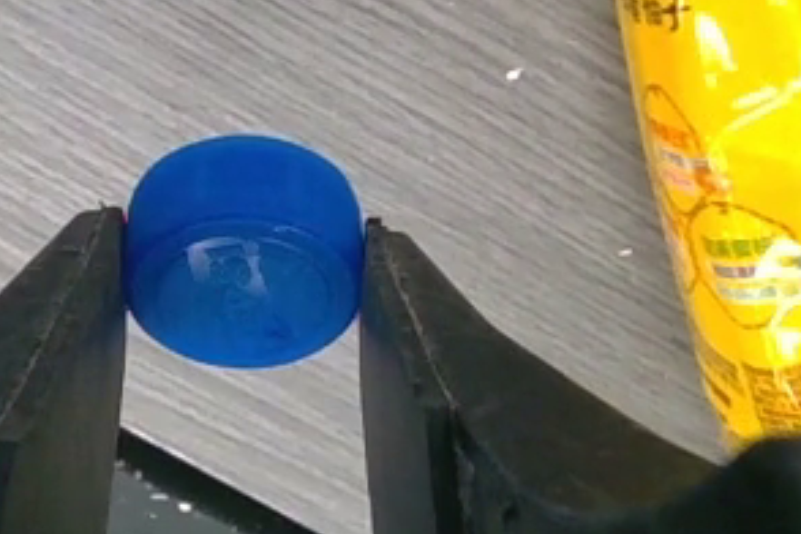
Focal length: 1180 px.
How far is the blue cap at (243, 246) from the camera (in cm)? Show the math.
Real span: about 2.8 cm
Edge pixels: (243, 137), (243, 366)
Span in pixels = 366 - 137 = 229 px
Distance from the camera = focal length * real span / span in pixels = 1180 * 2.8 / 229 = 14.4 cm
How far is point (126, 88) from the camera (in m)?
0.256
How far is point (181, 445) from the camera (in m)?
0.292
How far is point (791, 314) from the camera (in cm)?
19.8
